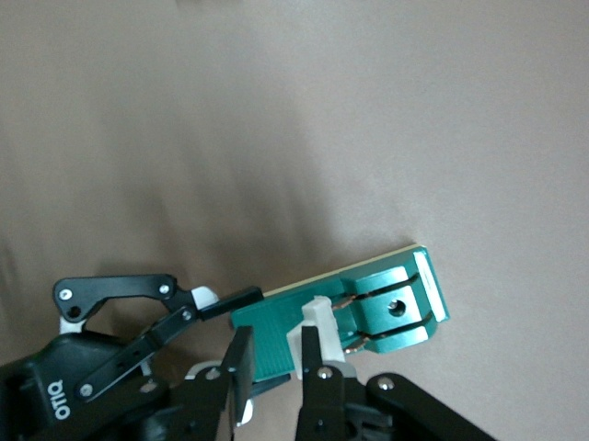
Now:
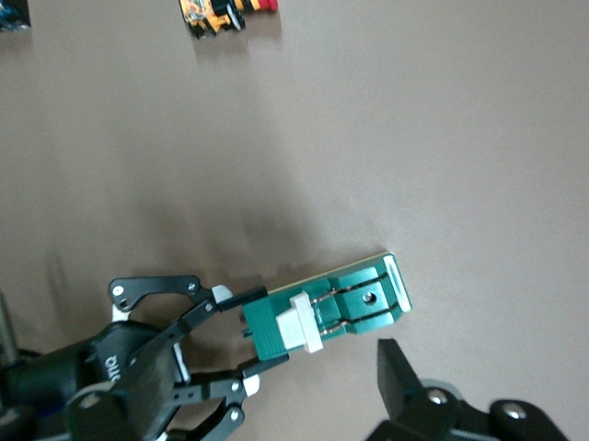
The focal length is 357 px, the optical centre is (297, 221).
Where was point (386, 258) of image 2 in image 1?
[417, 254]
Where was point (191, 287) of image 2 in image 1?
[164, 289]
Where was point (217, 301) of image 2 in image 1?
[199, 308]
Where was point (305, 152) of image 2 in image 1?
[312, 117]
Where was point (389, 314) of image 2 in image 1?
[422, 329]
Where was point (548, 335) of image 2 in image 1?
out of view
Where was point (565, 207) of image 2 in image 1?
out of view
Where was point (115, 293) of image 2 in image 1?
[62, 298]
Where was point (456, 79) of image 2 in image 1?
[510, 21]
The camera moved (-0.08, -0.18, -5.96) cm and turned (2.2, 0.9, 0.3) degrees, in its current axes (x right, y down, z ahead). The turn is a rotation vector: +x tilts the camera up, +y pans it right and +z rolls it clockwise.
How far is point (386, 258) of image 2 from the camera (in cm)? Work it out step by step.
Same point in image 1: (417, 254)
Lens distortion: small
Corrected for the turn = (417, 254) rotated by (-2.2, -0.9, -0.3) degrees = (411, 267)
Shift in x = 411 - 386 = 25 px
Pixels from centre = 411 - 297 = 114 px
Depth = (focal length * move right - pixels from centre * move ahead) / shift = (357 * (-0.08) - 114 * (-5.96)) / 25 = (-28.56 - (-679.44)) / 25 = 650.88 / 25 = 26.0 cm
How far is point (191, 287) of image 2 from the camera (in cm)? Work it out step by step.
Same point in image 1: (164, 289)
Lens distortion: small
Corrected for the turn = (164, 289) rotated by (-2.2, -0.9, -0.3) degrees = (157, 304)
Shift in x = 157 - 191 = -34 px
Pixels from centre = 157 - 297 = -140 px
Depth = (focal length * move right - pixels from centre * move ahead) / shift = (357 * (-0.08) - (-140) * (-5.96)) / (-34) = (-28.56 - 834.4) / (-34) = -862.96 / (-34) = 25.4 cm
